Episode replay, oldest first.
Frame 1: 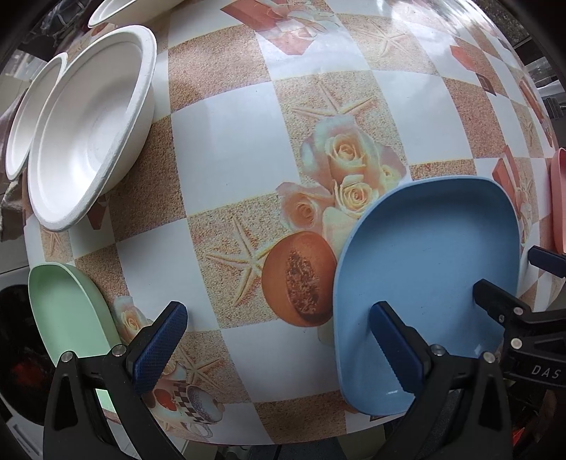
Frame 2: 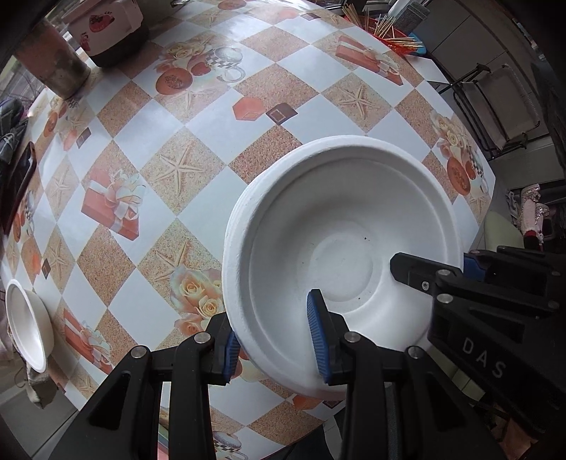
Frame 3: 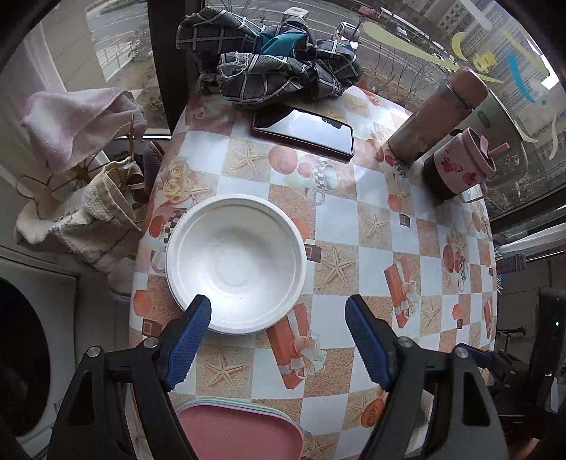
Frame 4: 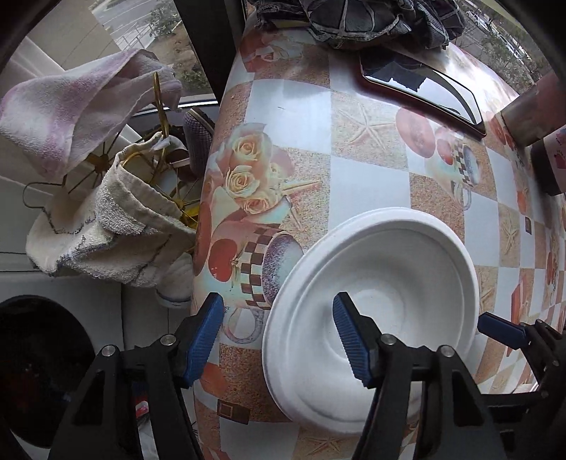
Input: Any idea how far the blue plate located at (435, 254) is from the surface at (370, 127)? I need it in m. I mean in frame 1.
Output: 0.089
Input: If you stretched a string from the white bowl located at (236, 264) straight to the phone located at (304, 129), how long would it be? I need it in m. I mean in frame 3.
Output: 0.207
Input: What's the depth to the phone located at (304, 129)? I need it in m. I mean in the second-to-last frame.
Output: 0.281
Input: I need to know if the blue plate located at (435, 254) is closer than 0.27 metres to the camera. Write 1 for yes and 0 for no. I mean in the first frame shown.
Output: 1
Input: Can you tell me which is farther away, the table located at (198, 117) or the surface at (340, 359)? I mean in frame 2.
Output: table located at (198, 117)
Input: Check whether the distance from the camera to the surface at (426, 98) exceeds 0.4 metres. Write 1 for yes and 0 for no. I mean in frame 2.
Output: 0
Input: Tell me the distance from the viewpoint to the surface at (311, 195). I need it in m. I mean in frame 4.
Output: 0.126
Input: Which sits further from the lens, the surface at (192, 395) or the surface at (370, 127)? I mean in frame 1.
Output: surface at (192, 395)
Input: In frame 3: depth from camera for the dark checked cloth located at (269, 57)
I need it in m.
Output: 0.210
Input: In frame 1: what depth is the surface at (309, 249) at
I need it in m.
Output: 0.124
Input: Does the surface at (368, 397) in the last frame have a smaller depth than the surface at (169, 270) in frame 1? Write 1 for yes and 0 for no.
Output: 1
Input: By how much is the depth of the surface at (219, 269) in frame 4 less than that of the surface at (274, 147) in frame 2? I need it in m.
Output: 0.038
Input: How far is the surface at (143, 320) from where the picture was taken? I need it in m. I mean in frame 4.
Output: 0.677
